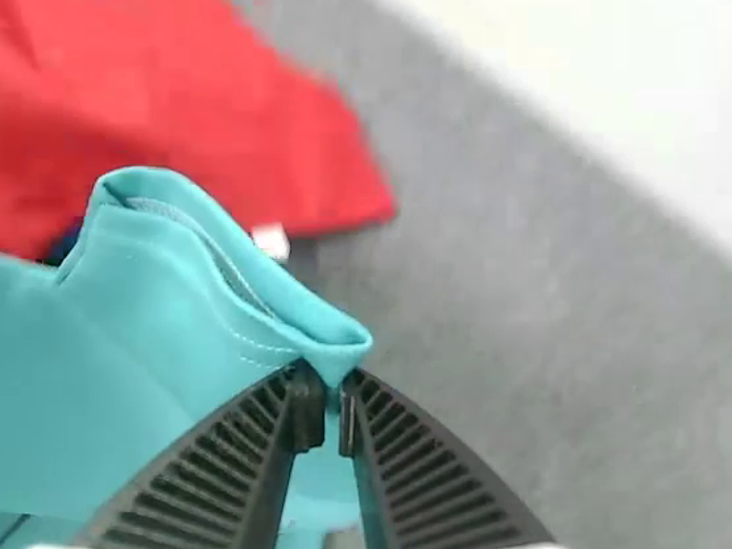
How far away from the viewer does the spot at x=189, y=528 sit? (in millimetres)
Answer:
About 83 millimetres.
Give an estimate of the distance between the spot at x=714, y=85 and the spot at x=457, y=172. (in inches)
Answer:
About 7.3 inches apart.
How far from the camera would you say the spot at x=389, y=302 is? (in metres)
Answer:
Somewhere near 0.323 metres.
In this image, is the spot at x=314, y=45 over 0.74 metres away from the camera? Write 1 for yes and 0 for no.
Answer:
0
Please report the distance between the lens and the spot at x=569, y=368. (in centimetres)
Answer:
Its depth is about 32.6 centimetres.
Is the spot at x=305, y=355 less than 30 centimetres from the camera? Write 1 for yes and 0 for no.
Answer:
1
